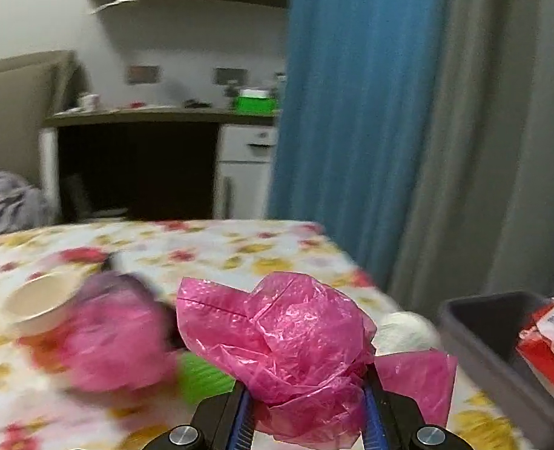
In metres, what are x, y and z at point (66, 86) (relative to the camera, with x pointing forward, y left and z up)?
(1.460, 0.996, 0.684)

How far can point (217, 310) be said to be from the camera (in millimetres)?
102

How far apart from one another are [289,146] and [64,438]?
3.858 ft

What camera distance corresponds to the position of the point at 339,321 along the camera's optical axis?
0.102 meters

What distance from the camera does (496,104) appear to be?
1.526 feet

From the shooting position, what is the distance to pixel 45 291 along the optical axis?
0.865 feet

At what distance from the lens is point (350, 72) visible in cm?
85.9

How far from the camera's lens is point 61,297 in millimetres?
260

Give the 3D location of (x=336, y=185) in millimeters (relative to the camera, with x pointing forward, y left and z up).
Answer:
(935, -152, 102)

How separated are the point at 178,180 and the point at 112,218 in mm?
340

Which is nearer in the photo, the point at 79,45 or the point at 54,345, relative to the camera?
the point at 54,345

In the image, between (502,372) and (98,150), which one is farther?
(98,150)

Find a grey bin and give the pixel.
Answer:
(493,351)

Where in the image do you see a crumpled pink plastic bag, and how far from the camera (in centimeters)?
(283,339), 9.6 centimeters

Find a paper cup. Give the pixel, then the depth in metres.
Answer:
[40,300], 0.257 metres

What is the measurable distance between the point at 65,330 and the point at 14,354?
121mm

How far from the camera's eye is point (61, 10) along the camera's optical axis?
4.619ft

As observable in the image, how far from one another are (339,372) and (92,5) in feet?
6.701

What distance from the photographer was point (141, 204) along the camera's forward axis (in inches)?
62.46

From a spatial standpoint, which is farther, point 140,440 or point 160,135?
point 160,135
